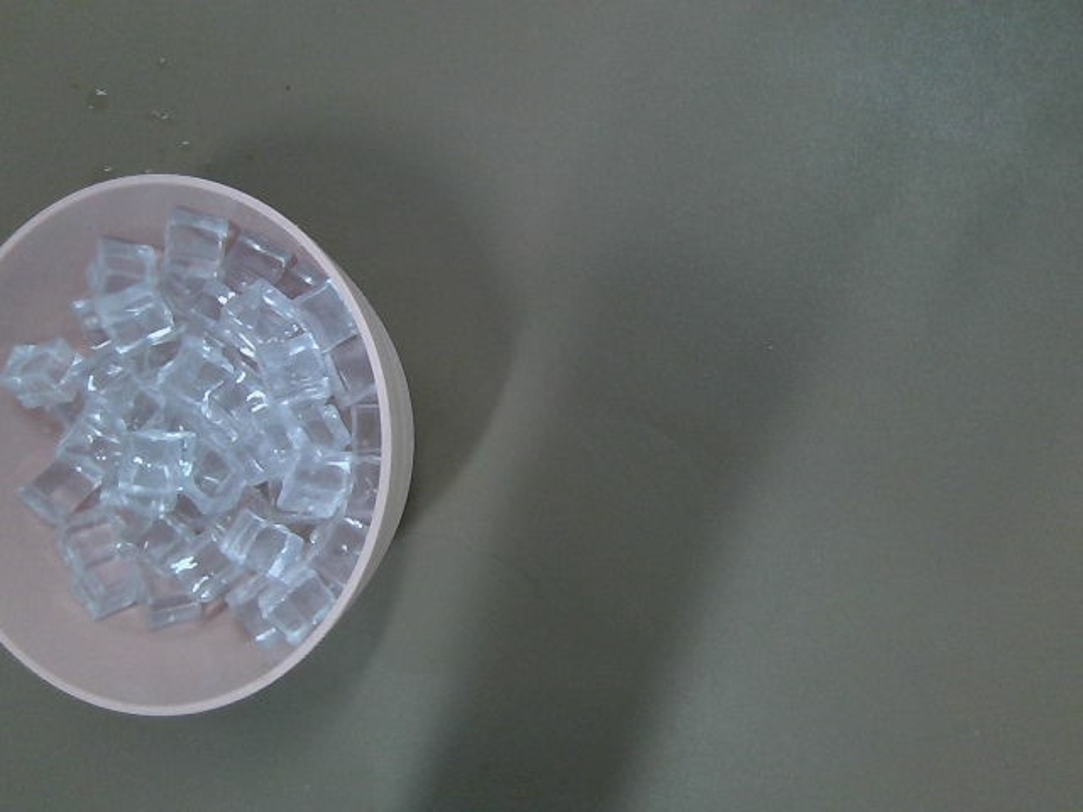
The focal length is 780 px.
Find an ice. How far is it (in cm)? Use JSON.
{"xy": [39, 371], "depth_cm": 32.8}
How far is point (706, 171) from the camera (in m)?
0.336
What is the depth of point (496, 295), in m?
0.357
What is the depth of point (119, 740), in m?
0.399
